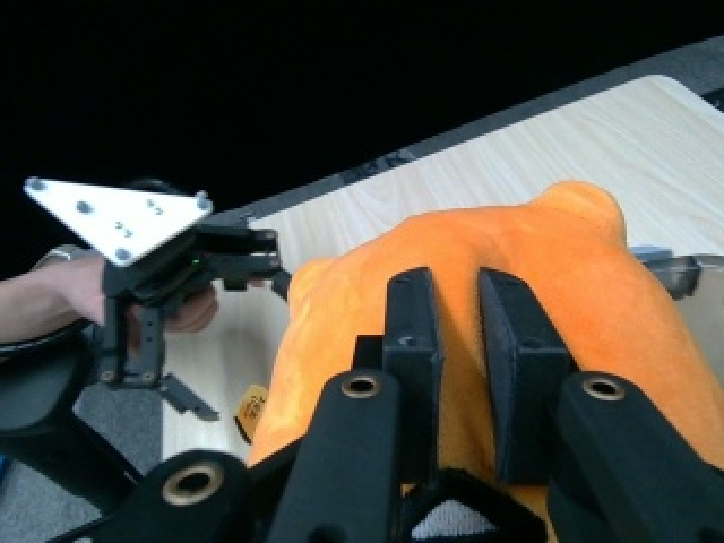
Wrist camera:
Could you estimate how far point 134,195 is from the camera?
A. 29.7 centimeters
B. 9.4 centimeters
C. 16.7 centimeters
A

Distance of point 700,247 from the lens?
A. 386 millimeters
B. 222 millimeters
A

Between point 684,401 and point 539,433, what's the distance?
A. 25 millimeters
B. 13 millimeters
A

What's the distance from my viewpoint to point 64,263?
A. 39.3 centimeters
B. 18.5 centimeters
A

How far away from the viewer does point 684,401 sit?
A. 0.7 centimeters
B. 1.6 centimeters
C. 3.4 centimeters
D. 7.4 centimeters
D

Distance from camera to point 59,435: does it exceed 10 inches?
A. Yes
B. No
A

